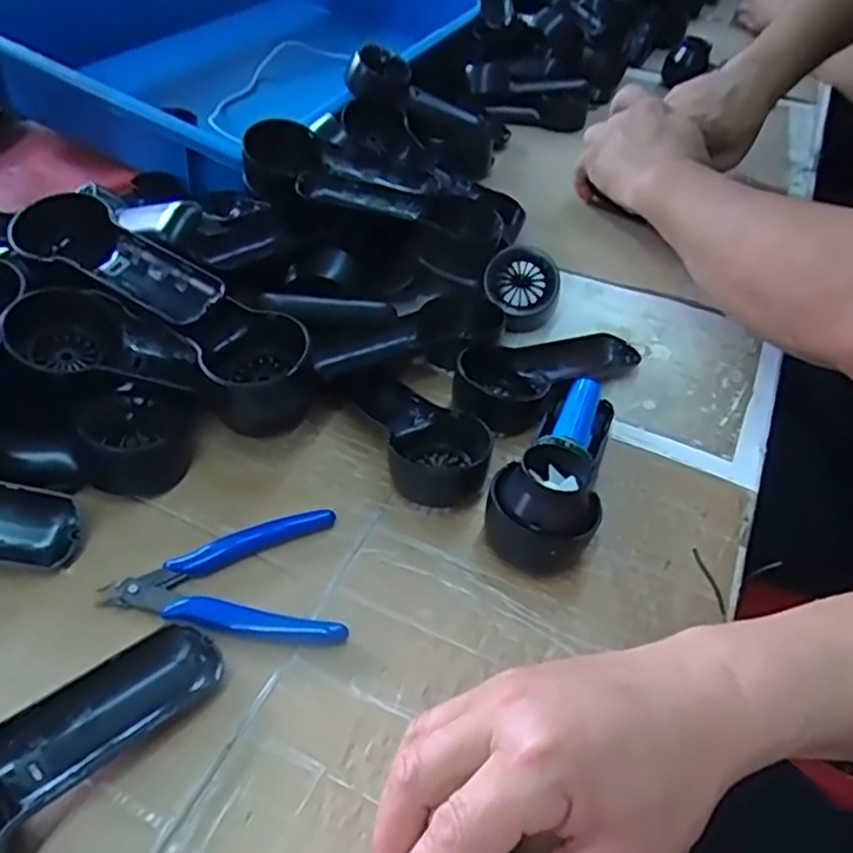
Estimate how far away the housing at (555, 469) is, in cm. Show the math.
Opposite edges: (600, 387), (495, 553)
Actual span ≈ 11.7 cm
Span in the image = √((600 − 495)² + (553 − 387)²) = 196 px
Focal length ≈ 680 px
Distance from the camera = focal length × actual span ÷ span in the image = 680 × 11.7 ÷ 196 = 40.6 cm
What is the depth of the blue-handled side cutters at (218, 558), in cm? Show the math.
Opposite edges: (101, 590), (347, 636)
Actual span ≈ 13.3 cm
Span in the image = √((347 − 101)² + (636 − 590)²) = 250 px
Distance from the camera = focal length × actual span ÷ span in the image = 680 × 13.3 ÷ 250 = 36.2 cm
